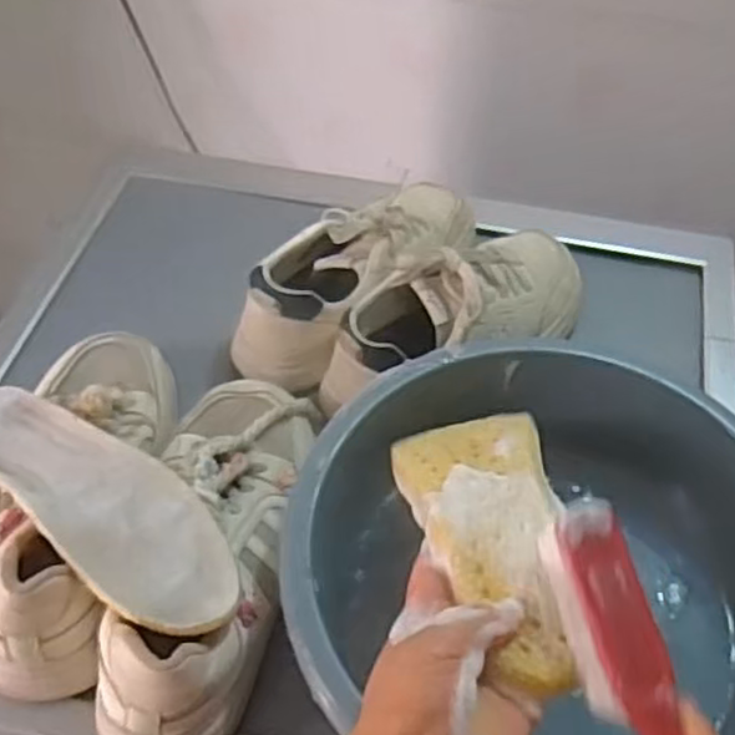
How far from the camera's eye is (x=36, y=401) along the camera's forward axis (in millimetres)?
592

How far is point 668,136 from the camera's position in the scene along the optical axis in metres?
1.060

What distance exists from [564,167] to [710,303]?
417mm

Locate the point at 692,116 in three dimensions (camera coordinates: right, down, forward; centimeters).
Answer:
(38.5, -29.7, 103.6)

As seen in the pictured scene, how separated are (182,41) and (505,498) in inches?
36.71

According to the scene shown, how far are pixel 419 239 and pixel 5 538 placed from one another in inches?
14.95

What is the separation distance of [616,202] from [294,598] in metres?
0.826

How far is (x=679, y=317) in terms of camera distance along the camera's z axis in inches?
29.54

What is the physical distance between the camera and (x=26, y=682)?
508 mm

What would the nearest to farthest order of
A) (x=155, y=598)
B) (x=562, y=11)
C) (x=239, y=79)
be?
(x=155, y=598) < (x=562, y=11) < (x=239, y=79)

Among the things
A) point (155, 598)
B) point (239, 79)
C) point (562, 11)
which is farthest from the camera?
point (239, 79)

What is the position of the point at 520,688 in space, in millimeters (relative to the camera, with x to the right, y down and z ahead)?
(69, 145, 395)

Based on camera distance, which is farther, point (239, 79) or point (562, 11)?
point (239, 79)

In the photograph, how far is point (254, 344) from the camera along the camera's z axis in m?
0.667

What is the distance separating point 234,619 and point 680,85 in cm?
83.1

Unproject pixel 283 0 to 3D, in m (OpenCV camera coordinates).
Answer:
(-0.104, -0.458, 1.113)

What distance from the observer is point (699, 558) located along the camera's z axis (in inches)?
21.81

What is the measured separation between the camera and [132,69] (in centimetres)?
117.2

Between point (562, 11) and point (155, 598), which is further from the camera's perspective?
point (562, 11)

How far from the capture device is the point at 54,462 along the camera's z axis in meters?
0.554

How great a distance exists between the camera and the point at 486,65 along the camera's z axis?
1.068 metres

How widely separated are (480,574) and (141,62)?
94.5 centimetres
